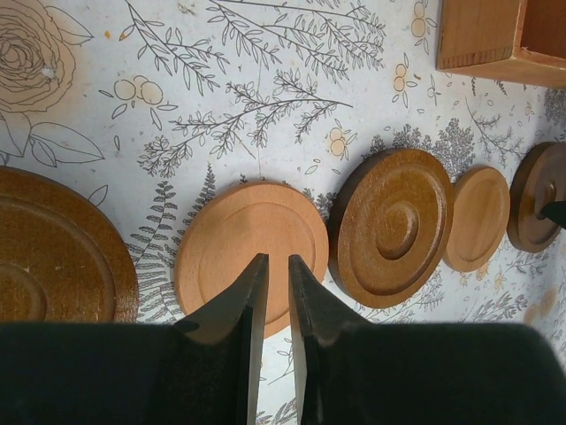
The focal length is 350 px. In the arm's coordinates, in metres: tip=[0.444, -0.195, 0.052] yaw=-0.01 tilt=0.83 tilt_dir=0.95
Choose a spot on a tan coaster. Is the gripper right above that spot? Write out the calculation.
Tan coaster: pixel (260, 217)
Where the gripper would land: (243, 241)
Gap right in the image ≈ 0.010 m
Gap up in the image ≈ 0.012 m
Image right, in the arm's axes = (cos(yaw), sin(yaw)) = (cos(-0.01), sin(-0.01)) = (1.000, -0.010)
Image up, in the arm's axes = (-sin(yaw), cos(yaw)) = (0.010, 1.000)
Move = gap right × image right + gap up × image up = 0.010 × (1.000, -0.010) + 0.012 × (0.010, 1.000) = (0.010, 0.012) m
Goal = tip + move = (0.444, -0.195) + (0.010, 0.012) = (0.454, -0.183) m
Distance to move = √(0.010² + 0.012²) = 0.016 m
Lined up (within 0.02 m)? 0.016 < 0.02, so yes
